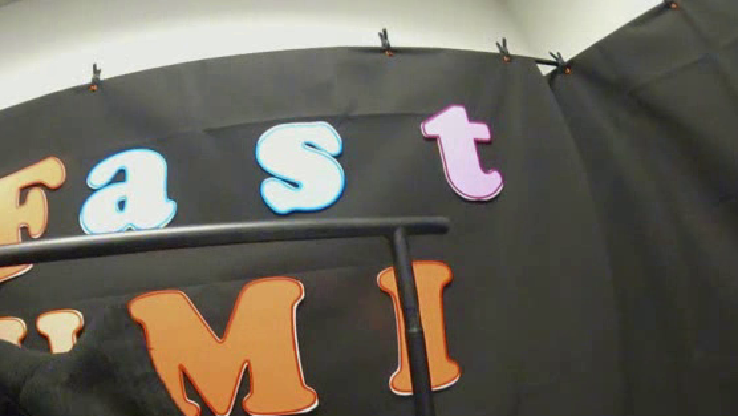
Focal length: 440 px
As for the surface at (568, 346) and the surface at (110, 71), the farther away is the surface at (110, 71).
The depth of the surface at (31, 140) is 984 millimetres.
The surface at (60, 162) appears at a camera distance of 968 millimetres.
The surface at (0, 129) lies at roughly 981 millimetres from the camera.
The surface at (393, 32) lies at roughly 1575 millimetres from the camera.
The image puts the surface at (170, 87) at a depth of 1134 millimetres.
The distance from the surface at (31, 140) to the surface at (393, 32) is 1356 millimetres.
